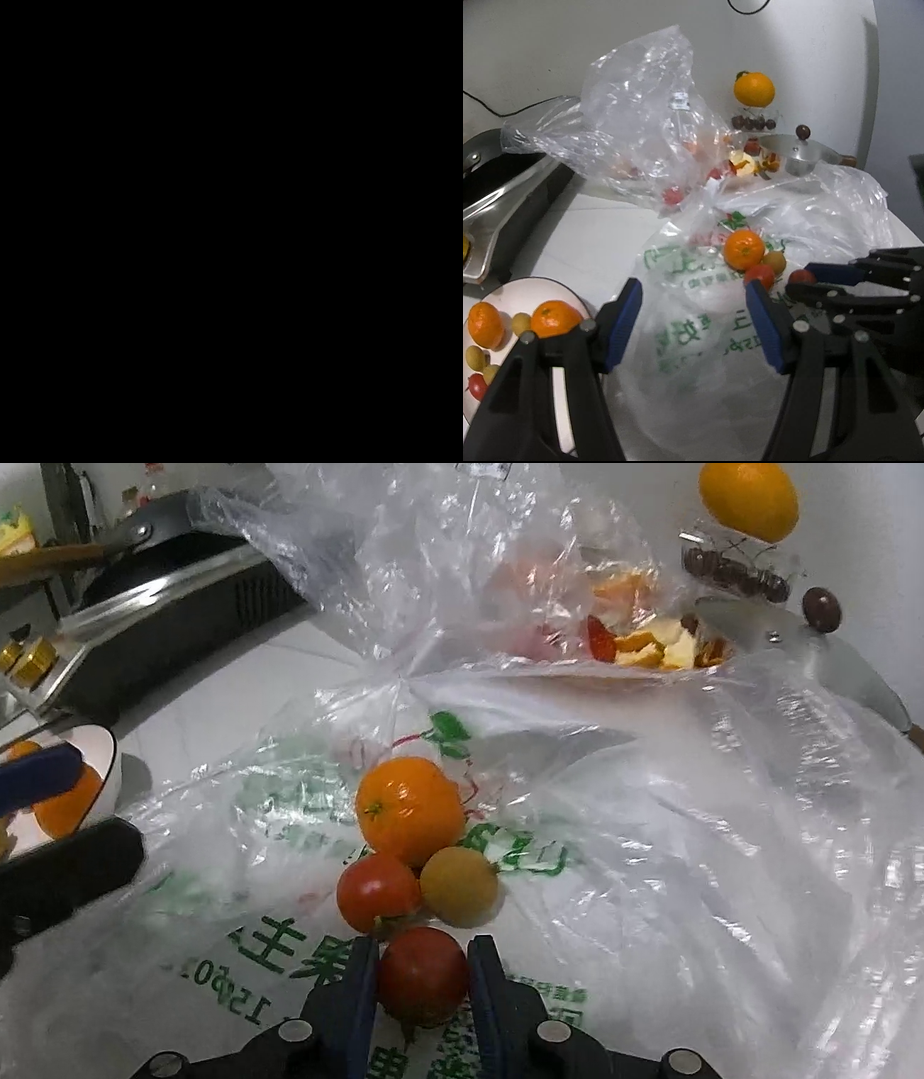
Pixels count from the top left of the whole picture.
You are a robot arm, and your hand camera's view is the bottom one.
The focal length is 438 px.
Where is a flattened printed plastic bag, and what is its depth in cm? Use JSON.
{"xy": [279, 936], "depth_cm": 15.3}
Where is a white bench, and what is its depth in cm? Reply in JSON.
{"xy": [258, 683], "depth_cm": 29.9}
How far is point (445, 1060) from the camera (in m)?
0.120
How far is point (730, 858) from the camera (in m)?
0.107
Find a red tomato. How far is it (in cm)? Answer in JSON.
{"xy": [422, 975], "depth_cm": 11.1}
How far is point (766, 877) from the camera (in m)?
0.097
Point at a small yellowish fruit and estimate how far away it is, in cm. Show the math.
Pixel: (459, 887)
Edge pixels: (422, 870), (499, 904)
Size in pixels = √((499 - 422)² + (904 - 870)²) = 84 px
Actual size ≈ 2.8 cm
Distance = focal length × actual size / size in pixels = 438 × 2.8 / 84 = 14.6 cm
